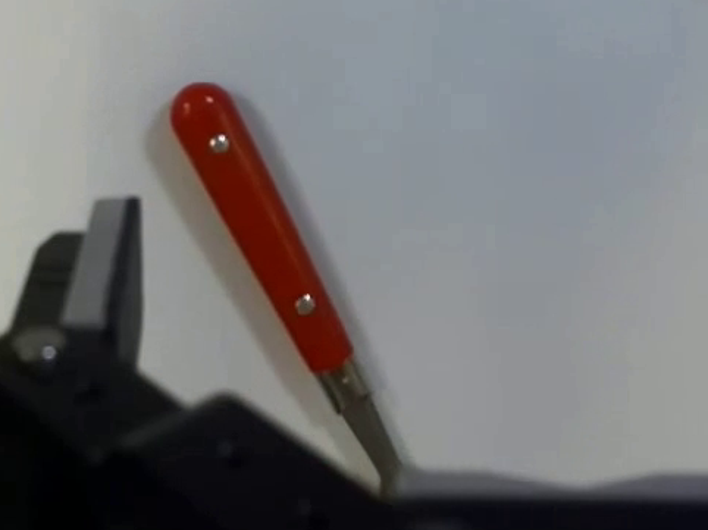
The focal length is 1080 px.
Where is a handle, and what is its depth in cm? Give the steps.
Position in the image: (204, 119)
Edges: (187, 87), (335, 365)
Size in the image = sqrt((335 - 187)^2 + (365 - 87)^2) = 315 px
Real size ≈ 8.7 cm
Depth = focal length * real size / size in the image = 1080 * 8.7 / 315 = 29.8 cm
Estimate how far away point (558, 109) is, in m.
0.296
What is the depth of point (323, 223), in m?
0.299
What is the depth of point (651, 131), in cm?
29.8
